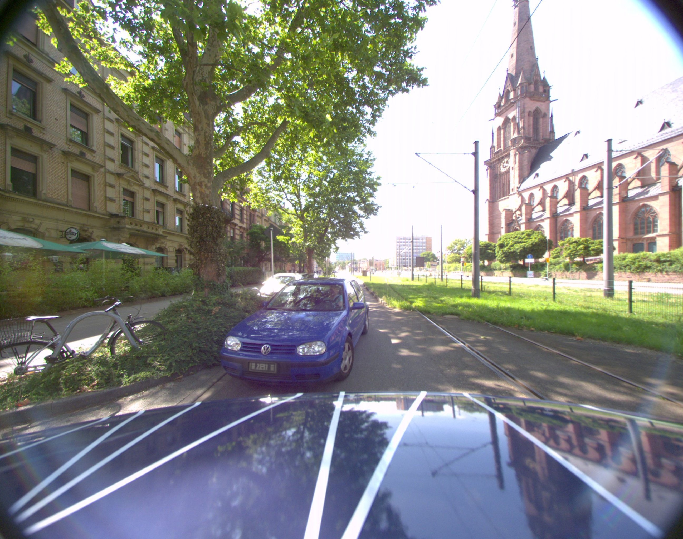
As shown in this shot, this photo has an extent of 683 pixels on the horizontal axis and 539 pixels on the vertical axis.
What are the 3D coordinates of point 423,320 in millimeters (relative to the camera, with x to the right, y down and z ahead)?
(2594, 1567, 7725)

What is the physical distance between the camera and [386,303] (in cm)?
1068

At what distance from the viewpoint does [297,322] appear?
3832 millimetres

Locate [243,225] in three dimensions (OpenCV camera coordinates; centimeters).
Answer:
(-1518, -707, 3652)

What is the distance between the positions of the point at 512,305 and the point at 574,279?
30.8 m

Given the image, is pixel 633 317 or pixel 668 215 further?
pixel 668 215

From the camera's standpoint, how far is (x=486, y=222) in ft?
225

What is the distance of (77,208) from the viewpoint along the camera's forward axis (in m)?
14.0

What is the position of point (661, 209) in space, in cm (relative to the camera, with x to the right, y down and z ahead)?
(4341, -851, 3266)

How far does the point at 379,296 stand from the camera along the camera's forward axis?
521 inches

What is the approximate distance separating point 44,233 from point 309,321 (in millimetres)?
17320

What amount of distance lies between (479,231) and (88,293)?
1600 centimetres

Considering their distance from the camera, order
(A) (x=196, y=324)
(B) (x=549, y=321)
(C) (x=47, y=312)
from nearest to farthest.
(A) (x=196, y=324)
(B) (x=549, y=321)
(C) (x=47, y=312)

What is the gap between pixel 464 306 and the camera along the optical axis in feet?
31.6

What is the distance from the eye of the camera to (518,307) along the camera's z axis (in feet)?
31.5

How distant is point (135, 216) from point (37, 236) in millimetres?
5947

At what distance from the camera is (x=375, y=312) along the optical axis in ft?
31.7

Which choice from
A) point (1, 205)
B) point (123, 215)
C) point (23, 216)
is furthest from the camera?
point (123, 215)

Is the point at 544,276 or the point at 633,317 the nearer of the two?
the point at 633,317

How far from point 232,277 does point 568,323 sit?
20125mm

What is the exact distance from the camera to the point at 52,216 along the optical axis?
12631 millimetres

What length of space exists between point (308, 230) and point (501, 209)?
2621 inches

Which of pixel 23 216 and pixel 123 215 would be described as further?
pixel 123 215
